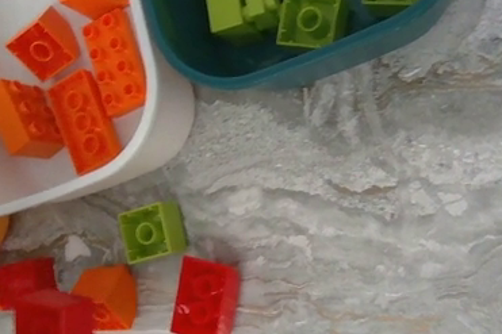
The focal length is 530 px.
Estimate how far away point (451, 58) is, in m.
0.287
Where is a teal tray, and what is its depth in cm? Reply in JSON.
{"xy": [291, 69], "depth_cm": 24.8}
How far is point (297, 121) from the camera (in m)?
0.314
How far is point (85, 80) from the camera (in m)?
0.340
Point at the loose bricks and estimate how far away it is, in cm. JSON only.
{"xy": [207, 298], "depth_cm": 30.9}
